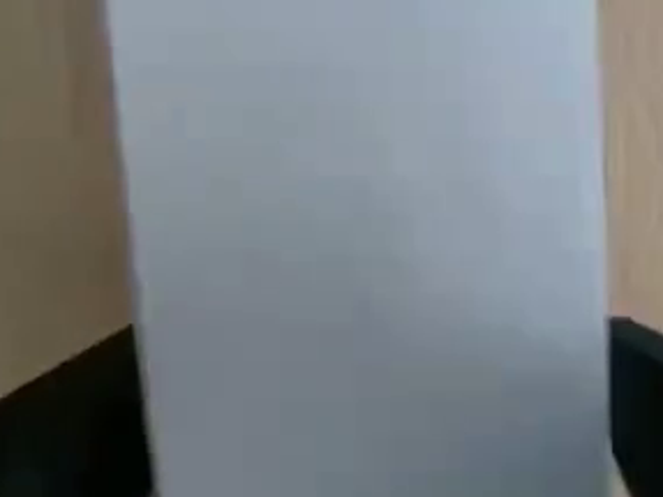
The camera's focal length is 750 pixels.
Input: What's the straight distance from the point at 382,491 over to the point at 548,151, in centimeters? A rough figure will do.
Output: ~4 cm
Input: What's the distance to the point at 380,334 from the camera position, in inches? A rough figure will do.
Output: ~3 in
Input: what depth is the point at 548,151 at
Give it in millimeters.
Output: ~76 mm
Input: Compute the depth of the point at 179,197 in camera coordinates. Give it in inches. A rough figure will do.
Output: ~3 in
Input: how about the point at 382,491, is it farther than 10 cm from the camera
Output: no
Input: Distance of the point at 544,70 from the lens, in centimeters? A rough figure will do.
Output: ~7 cm
